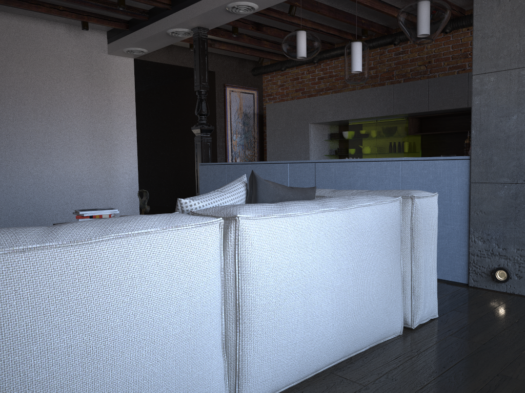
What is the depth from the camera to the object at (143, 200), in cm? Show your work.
Edge pixels: (142, 189), (145, 213)
True size parallel to the image plane ≈ 19.8 cm
Size in pixels = sqrt((145 - 142)^2 + (213 - 189)^2) = 24 px
Focal length ≈ 450 px
Distance from the camera = focal length * true size / size in pixels = 450 * 19.8 / 24 = 371.2 cm
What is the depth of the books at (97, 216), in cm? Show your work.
Edge pixels: (75, 217), (118, 215)
True size parallel to the image plane ≈ 31.2 cm
Size in pixels = sqrt((118 - 75)^2 + (217 - 215)^2) = 43 px
Distance from the camera = focal length * true size / size in pixels = 450 * 31.2 / 43 = 326.5 cm
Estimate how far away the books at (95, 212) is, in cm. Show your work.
Edge pixels: (72, 213), (118, 211)
True size parallel to the image plane ≈ 33.6 cm
Size in pixels = sqrt((118 - 72)^2 + (213 - 211)^2) = 46 px
Distance from the camera = focal length * true size / size in pixels = 450 * 33.6 / 46 = 328.7 cm
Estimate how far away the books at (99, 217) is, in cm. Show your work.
Edge pixels: (75, 218), (116, 216)
True size parallel to the image plane ≈ 29.5 cm
Size in pixels = sqrt((116 - 75)^2 + (218 - 216)^2) = 41 px
Distance from the camera = focal length * true size / size in pixels = 450 * 29.5 / 41 = 323.8 cm
